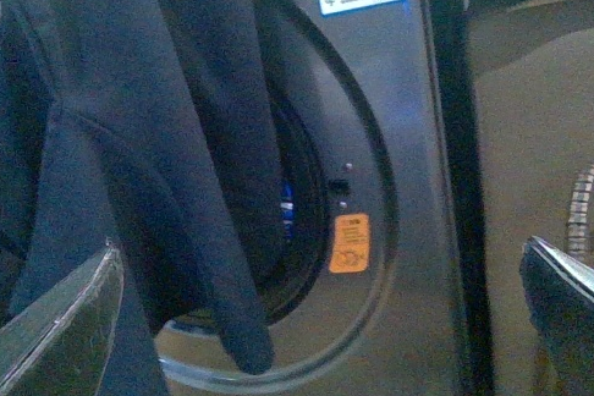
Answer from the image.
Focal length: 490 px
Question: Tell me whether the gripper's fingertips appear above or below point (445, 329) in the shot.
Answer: Above.

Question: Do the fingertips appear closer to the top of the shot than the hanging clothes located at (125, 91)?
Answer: No.

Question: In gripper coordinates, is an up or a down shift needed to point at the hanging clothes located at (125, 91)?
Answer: Down.

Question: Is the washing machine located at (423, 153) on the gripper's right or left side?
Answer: Right.

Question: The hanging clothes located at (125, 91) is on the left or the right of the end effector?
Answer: Left.

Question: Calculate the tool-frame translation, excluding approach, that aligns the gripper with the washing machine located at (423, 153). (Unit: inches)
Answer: Right by 4.5in, down by 5.1in.

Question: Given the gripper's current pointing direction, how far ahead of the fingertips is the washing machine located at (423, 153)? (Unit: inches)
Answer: Roughly 10.2in.

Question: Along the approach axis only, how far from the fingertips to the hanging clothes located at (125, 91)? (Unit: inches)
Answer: Roughly 8.7in.

